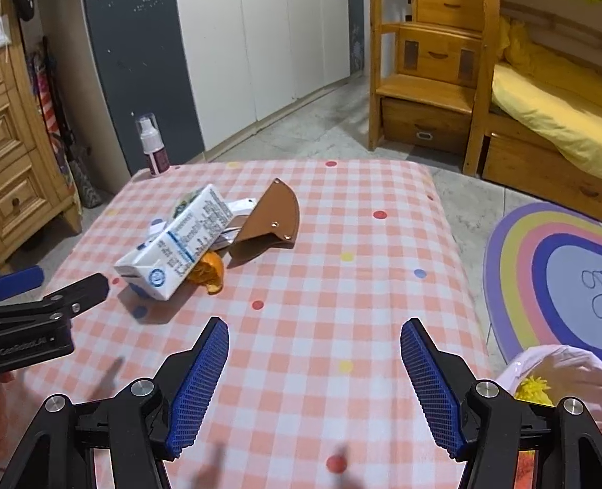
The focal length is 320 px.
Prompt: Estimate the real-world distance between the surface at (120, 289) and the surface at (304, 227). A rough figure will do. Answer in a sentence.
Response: Going straight from the surface at (120, 289) to the surface at (304, 227) covers 20cm.

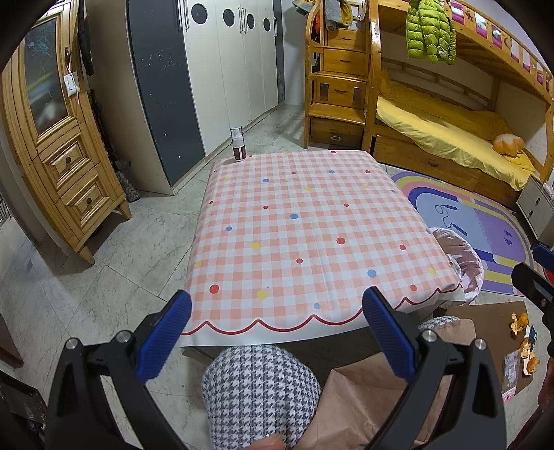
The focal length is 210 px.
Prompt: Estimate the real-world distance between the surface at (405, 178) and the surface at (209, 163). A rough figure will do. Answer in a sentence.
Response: Going straight from the surface at (405, 178) to the surface at (209, 163) covers 137cm.

